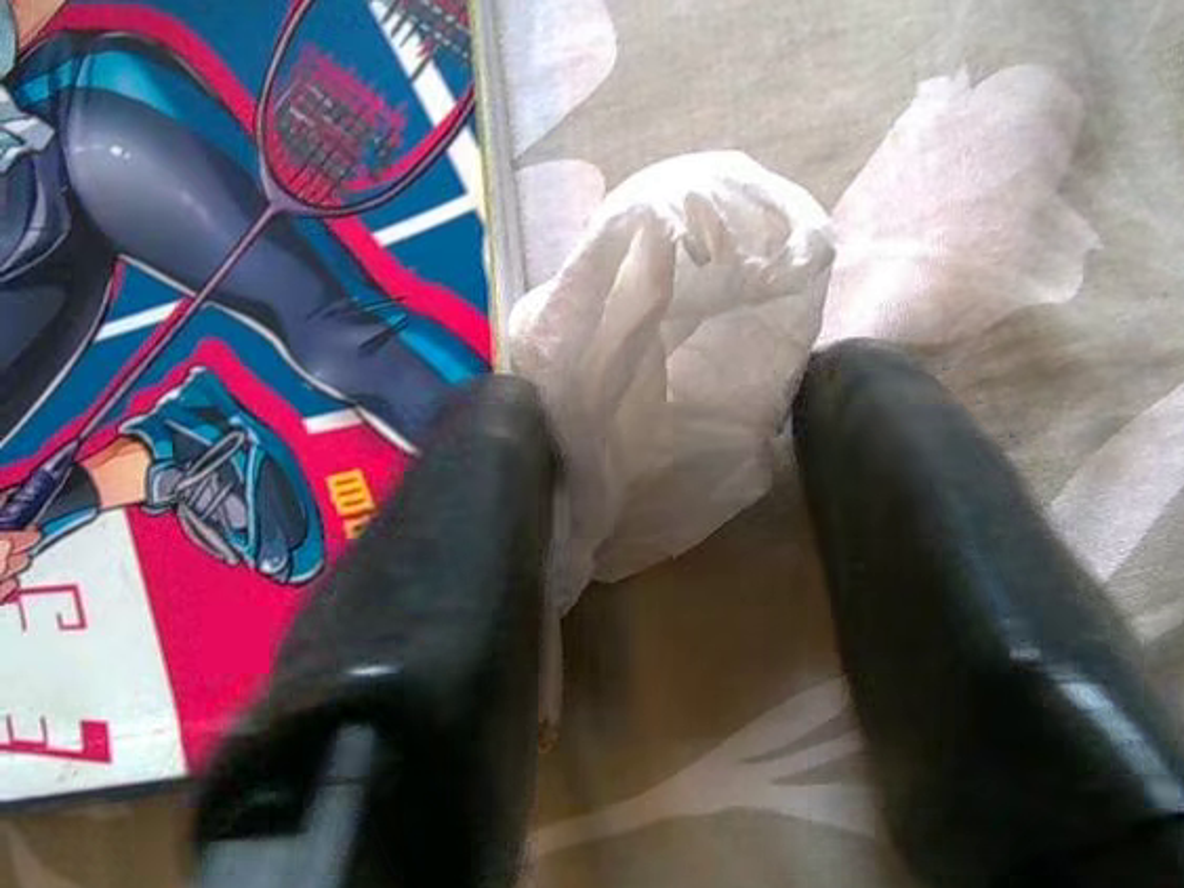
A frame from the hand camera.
[request] How wide must the gripper open to fit around the crumpled white tissue?
[reply] 31 millimetres
[request] Camera-to-crumpled white tissue range?
[reply] 89 millimetres
